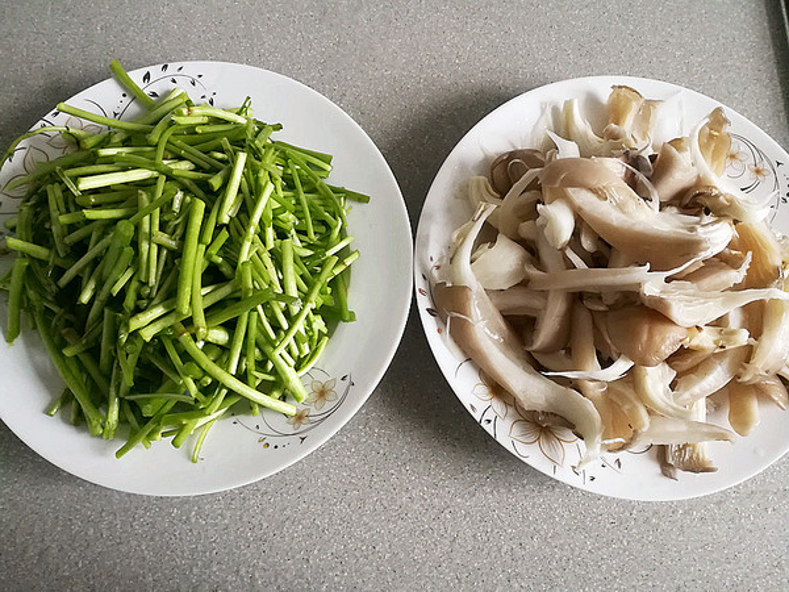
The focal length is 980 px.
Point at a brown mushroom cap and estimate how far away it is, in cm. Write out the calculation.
Location: (643, 334)
Endpoints: (605, 321), (679, 346)
Size in the image = sqrt((679 - 605)^2 + (346 - 321)^2) = 78 px
True size: about 3.7 cm
Distance = focal length * true size / size in the image = 980 * 3.7 / 78 = 46.5 cm
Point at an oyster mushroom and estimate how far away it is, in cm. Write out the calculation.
Location: (631, 216)
Endpoints: (543, 172), (712, 255)
Size in the image = sqrt((712 - 543)^2 + (255 - 172)^2) = 188 px
True size: about 9.2 cm
Distance = focal length * true size / size in the image = 980 * 9.2 / 188 = 48.0 cm
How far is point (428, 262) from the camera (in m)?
0.509
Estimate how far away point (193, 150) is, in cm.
48.4
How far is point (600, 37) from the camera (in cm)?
62.4
